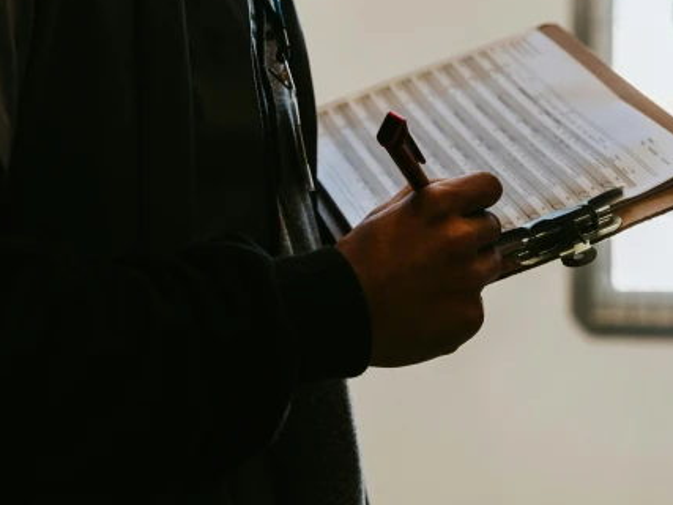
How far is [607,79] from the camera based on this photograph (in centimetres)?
77

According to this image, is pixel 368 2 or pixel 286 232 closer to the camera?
pixel 286 232

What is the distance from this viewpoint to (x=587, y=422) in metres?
2.53

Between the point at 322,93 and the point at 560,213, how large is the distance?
75.6 inches

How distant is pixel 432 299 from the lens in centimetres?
59

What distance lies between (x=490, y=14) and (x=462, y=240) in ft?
6.46

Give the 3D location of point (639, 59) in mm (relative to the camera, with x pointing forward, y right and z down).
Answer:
(2513, 697, -444)

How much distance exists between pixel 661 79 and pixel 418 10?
585 millimetres

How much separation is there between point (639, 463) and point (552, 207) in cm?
201

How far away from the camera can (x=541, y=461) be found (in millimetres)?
2541

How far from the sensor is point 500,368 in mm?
2532

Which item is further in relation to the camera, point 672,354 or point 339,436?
point 672,354

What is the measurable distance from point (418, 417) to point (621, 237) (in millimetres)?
637

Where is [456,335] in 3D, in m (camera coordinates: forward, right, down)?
(0.61, 0.07, 0.05)

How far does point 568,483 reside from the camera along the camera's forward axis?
2542mm

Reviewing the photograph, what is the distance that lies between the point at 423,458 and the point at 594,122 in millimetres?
1916

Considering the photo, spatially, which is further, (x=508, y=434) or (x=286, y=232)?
(x=508, y=434)

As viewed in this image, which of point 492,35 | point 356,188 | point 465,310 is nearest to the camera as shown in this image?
point 465,310

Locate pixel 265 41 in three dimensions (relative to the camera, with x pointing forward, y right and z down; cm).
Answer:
(71, -5, -14)

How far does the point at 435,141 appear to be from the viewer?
78 cm

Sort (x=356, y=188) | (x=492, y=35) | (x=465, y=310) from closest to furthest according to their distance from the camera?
(x=465, y=310) < (x=356, y=188) < (x=492, y=35)

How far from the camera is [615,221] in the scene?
646mm

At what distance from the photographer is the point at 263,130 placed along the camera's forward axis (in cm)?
64
